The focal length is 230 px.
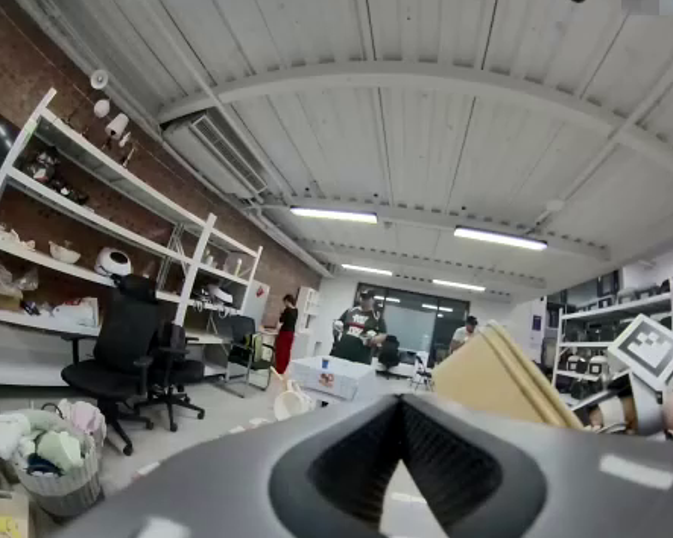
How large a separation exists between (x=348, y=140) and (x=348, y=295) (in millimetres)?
4145

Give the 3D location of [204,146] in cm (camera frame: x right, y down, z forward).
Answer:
(-146.8, -131.0, 229.5)

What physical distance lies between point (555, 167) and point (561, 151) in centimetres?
22.0

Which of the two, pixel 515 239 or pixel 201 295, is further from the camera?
pixel 201 295

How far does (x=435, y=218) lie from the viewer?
2.828 metres

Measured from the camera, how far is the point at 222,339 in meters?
2.909

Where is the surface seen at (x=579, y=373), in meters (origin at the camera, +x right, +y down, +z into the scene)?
(3.231, 1.414, 1.827)

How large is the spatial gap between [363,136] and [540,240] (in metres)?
2.325

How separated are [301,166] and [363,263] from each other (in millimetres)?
2981

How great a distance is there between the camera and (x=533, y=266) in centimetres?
335.5

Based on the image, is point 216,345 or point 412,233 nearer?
point 216,345

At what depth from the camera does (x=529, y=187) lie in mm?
1783

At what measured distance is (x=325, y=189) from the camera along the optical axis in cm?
319.7

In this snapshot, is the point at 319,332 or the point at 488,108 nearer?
the point at 488,108

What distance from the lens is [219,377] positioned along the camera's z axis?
3.052 meters

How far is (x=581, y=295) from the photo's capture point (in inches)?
176.65

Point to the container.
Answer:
[503,377]

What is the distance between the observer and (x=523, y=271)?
12.075 ft
